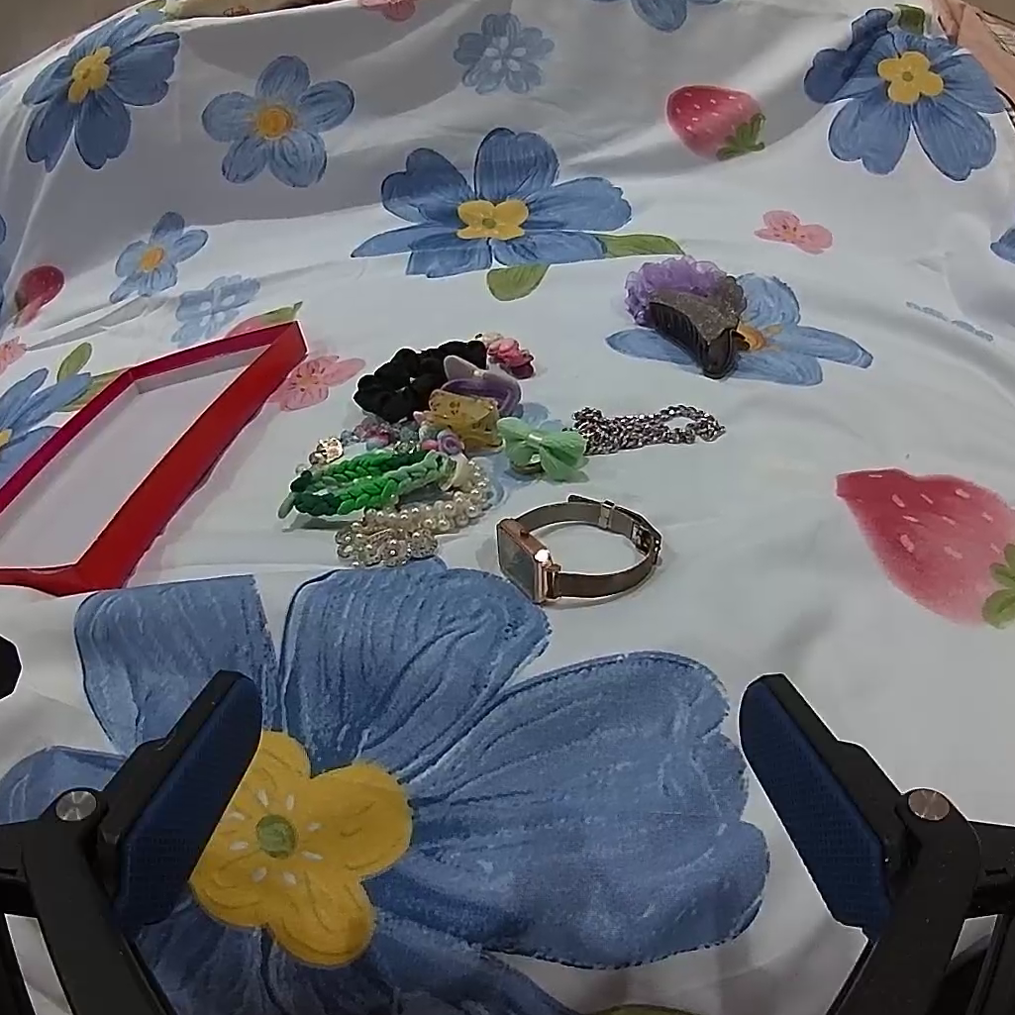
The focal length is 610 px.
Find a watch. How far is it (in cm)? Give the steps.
Pixel: (530, 568)
Endpoints: (499, 556), (661, 537)
Span in pixels = sqrt((661 - 499)^2 + (556 - 537)^2) = 163 px
Real span: about 6.6 cm
Depth = focal length * real span / span in pixels = 610 * 6.6 / 163 = 24.7 cm
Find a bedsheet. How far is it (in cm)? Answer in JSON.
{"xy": [959, 510], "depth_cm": 22.6}
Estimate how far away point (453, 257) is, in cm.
54.9
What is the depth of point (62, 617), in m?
0.224
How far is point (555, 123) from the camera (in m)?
0.593
